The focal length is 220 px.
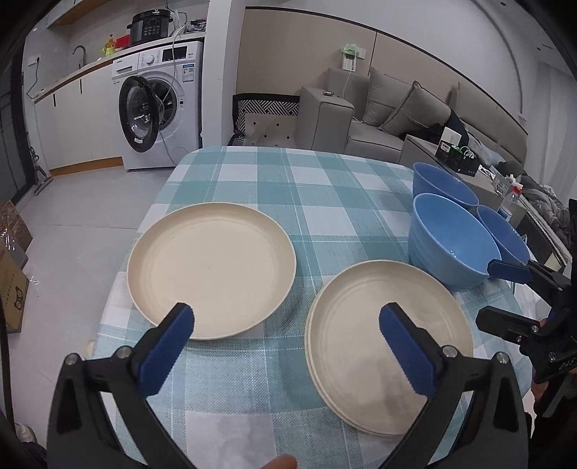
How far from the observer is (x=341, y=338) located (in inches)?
8.02

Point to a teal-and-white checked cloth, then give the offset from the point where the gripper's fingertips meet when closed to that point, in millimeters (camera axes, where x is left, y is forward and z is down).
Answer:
(307, 188), offset (-39, 285, -134)

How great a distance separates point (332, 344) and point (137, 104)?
4.888ft

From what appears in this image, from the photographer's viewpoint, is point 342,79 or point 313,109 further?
point 342,79

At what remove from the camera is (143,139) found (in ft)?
3.225

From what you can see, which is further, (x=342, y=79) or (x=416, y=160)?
(x=342, y=79)

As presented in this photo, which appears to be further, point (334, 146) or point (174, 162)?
point (174, 162)

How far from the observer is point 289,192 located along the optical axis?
15.60 inches

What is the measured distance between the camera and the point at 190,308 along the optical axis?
10.0cm

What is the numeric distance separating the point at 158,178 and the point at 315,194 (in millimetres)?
1262

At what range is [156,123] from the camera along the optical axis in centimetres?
86.9

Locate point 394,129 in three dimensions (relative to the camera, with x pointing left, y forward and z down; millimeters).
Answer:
(-745, 1269, -767)

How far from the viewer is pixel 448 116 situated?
1.088m

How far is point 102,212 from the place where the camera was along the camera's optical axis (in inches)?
37.34

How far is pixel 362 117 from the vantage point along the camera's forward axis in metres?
1.480

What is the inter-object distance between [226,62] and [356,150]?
0.933 meters

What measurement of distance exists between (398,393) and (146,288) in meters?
0.291

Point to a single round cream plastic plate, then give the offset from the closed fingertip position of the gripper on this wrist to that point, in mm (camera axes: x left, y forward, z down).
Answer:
[212,274], offset (87, 116, 6)

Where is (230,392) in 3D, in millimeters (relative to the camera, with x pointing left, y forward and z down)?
(50, 158, 135)
